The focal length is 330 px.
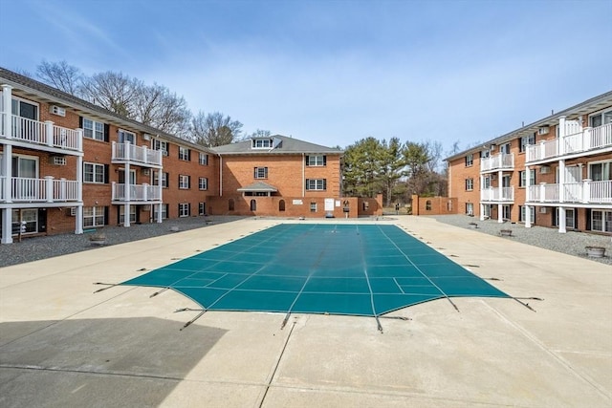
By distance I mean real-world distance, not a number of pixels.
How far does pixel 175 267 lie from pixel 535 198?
21.1 meters

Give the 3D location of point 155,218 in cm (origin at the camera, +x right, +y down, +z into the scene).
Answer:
(-1121, 107, 2461)

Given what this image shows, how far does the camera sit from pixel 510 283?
7.30m

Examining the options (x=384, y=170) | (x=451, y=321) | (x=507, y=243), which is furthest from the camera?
(x=384, y=170)

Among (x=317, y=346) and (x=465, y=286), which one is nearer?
(x=317, y=346)

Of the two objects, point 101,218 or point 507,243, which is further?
point 101,218

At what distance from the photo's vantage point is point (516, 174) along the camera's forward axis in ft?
79.8

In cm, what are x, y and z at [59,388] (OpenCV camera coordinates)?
(-240, 180, 323)

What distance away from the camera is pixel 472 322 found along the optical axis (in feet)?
16.5

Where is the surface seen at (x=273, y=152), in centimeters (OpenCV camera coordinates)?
(-327, -526, 3372)

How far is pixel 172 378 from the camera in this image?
3.40 meters

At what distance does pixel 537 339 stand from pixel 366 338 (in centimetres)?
228

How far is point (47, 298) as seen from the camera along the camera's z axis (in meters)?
6.08

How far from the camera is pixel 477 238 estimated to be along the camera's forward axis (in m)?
15.1

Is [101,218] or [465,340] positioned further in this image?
[101,218]

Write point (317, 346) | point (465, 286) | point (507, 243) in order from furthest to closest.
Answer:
point (507, 243) > point (465, 286) > point (317, 346)

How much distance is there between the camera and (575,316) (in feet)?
17.3

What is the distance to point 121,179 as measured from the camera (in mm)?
21312

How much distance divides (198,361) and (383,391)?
2.06 meters

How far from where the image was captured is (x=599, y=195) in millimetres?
15180

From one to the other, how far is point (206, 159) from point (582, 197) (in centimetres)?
2983

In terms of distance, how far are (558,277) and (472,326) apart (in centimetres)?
457

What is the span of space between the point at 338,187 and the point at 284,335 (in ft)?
96.6
